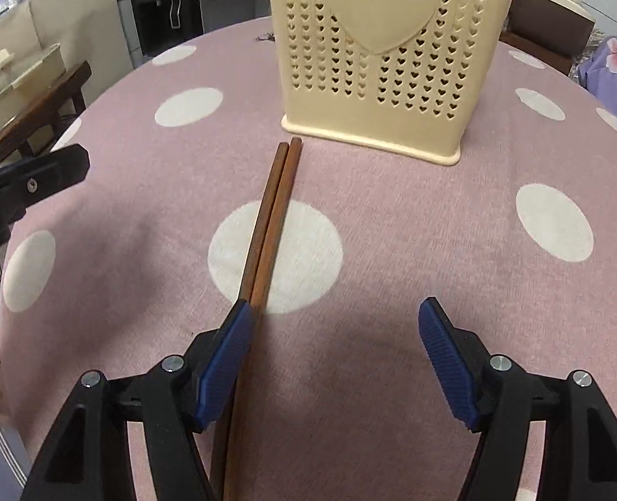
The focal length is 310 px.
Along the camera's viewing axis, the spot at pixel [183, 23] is 64.5 centimetres out.
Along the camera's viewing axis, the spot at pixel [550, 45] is 39.9 centimetres out.
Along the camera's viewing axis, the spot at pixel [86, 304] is 14.2 centimetres out.
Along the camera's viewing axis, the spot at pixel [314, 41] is 14.7 centimetres out.
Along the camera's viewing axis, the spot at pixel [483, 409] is 6.0 centimetres out.
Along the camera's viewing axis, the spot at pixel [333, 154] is 19.7 centimetres out.
